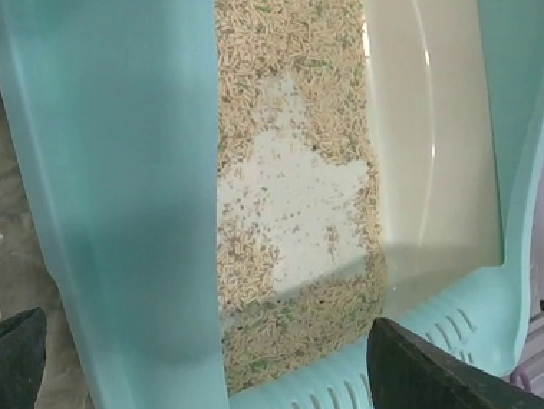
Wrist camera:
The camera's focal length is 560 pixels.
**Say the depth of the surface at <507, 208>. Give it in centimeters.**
39.7

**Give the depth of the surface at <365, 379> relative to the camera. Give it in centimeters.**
31.1

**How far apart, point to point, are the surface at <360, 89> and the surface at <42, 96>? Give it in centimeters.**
30.4

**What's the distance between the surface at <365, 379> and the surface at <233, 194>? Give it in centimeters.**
14.4

